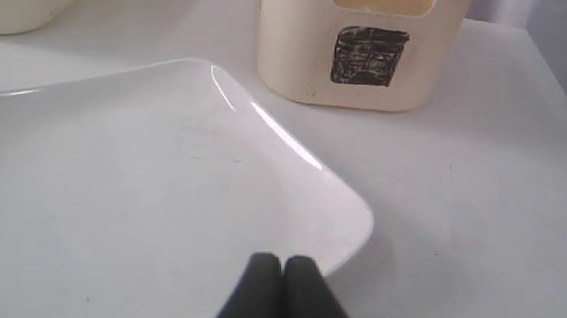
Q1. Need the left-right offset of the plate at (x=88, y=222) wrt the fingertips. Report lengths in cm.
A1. Left by 11.6 centimetres.

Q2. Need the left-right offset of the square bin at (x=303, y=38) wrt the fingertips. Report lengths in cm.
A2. Right by 2.0 centimetres.

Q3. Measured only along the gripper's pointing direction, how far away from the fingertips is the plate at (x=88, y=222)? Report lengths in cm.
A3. 21.2 centimetres.

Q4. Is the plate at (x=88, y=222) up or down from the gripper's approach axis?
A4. Down.

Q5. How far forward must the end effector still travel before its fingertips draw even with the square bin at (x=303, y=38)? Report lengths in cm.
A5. 34.3 centimetres.

